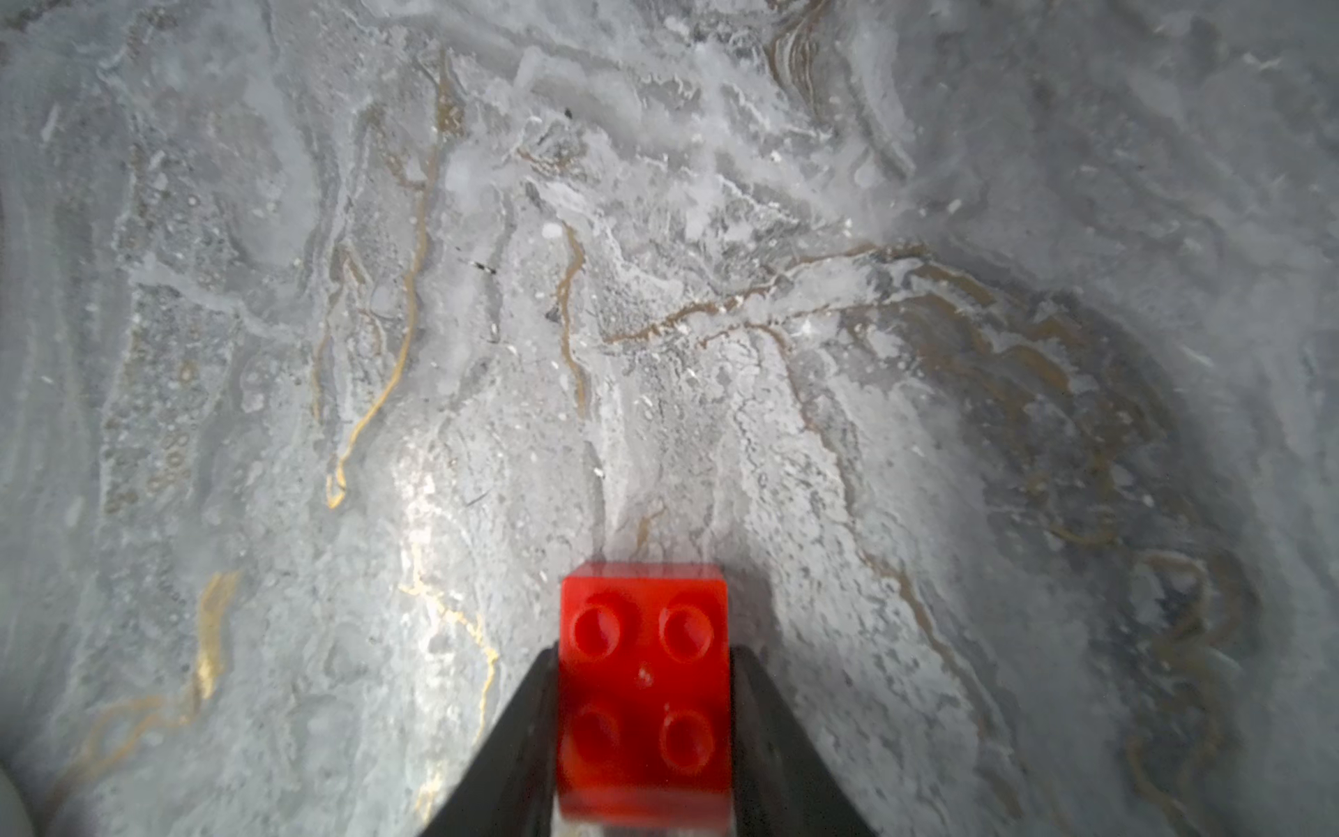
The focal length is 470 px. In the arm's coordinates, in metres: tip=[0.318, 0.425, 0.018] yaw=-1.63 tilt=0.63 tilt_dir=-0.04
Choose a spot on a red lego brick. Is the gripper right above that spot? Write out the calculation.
Red lego brick: at (644, 643)
Spot straight below the gripper: (652, 677)
Error right in the image ≈ -0.003 m
Error up in the image ≈ 0.009 m
Image right, in the arm's axes = (cos(yaw), sin(yaw)) = (cos(-1.63), sin(-1.63)) = (-0.059, -0.998)
Image up, in the arm's axes = (-sin(yaw), cos(yaw)) = (0.998, -0.059)
Move = error right * image right + error up * image up = -0.003 * (-0.059, -0.998) + 0.009 * (0.998, -0.059) = (0.009, 0.002) m
New position = tip + move = (0.318, 0.425) + (0.009, 0.002) = (0.327, 0.427) m
Distance to move = sqrt(0.009^2 + 0.002^2) = 0.009 m
Lined up (within 0.02 m)? 0.009 < 0.02, so yes
